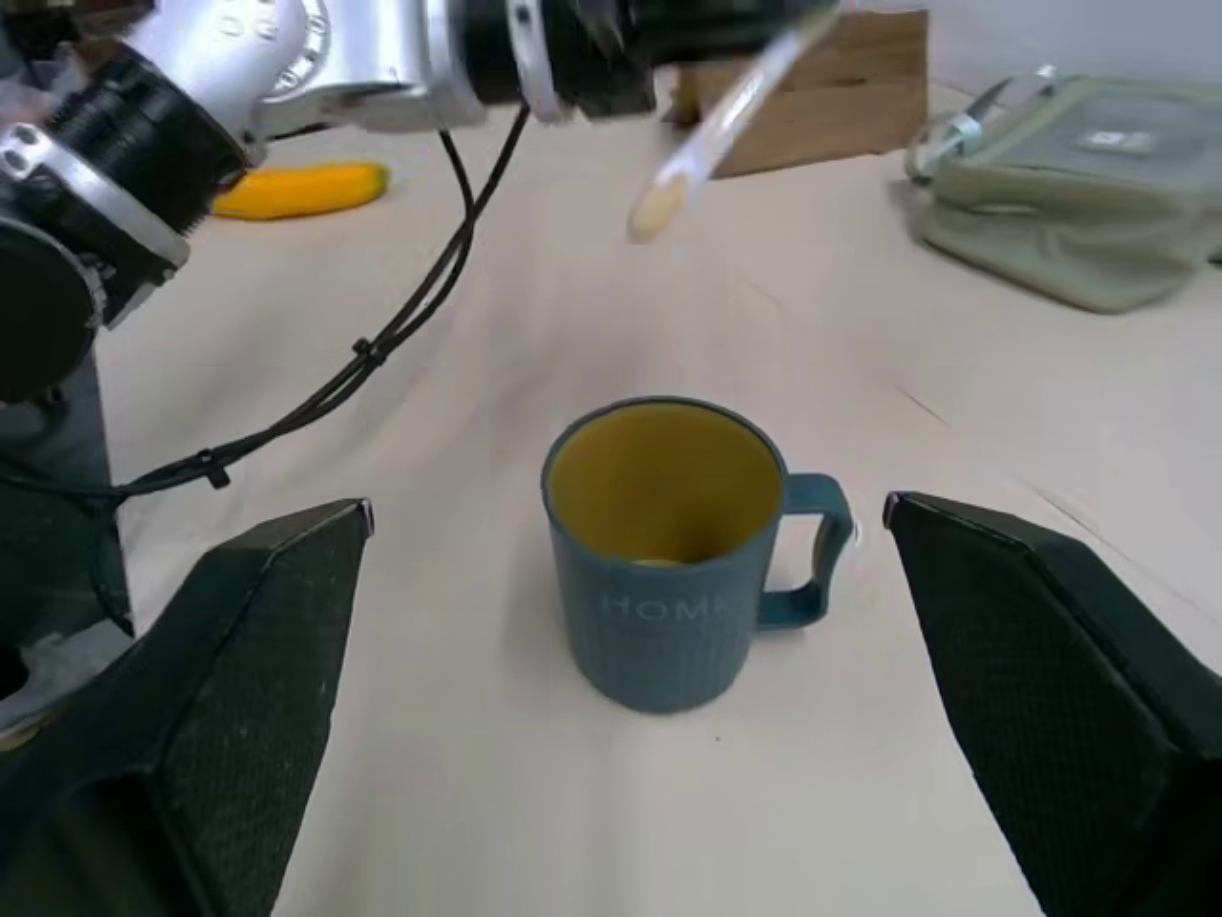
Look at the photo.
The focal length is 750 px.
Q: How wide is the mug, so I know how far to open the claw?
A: 9.8 cm.
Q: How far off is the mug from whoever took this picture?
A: 23.4 cm.
